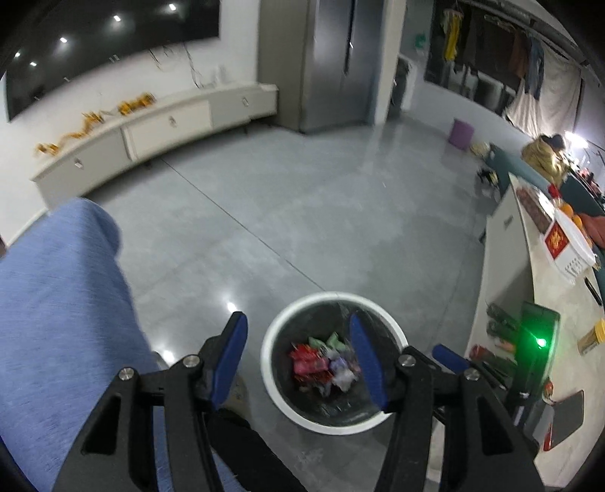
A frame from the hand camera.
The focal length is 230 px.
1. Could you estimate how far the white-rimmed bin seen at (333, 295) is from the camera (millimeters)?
413 mm
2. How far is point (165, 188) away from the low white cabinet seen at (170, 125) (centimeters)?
43.9 cm
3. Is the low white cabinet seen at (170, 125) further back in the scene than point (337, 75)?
no
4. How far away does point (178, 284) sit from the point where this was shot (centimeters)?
69.9 cm
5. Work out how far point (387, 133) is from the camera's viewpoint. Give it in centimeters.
199.3 cm
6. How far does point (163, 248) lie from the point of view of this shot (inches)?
31.4 in
